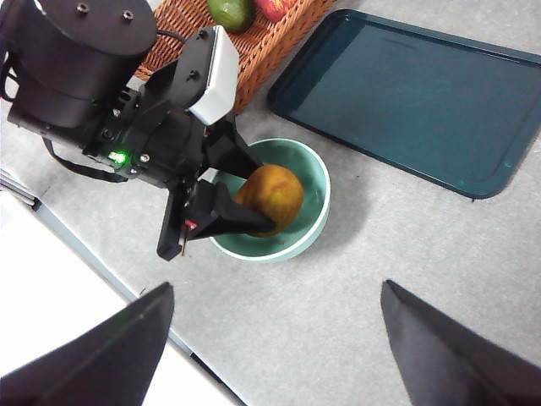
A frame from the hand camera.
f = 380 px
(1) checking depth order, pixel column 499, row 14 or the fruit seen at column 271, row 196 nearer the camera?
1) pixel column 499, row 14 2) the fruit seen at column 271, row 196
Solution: 2
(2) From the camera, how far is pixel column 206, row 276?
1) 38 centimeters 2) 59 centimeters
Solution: 1
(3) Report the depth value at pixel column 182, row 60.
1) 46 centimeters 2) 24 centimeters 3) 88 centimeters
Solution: 2
